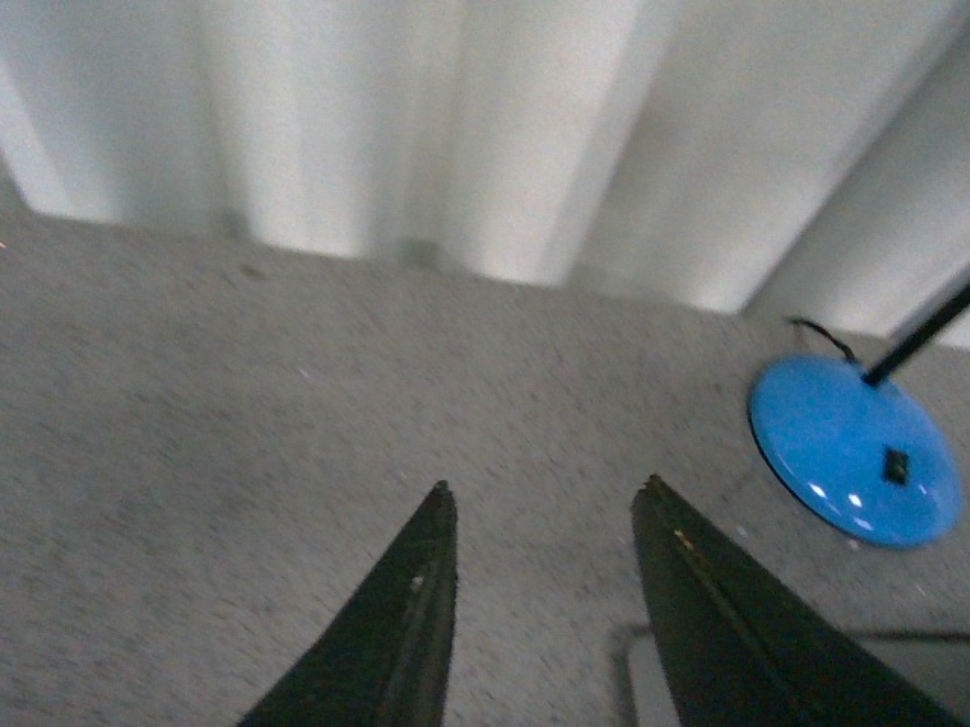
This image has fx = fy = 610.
Right now, the blue desk lamp is 353 millimeters from the gripper tips.
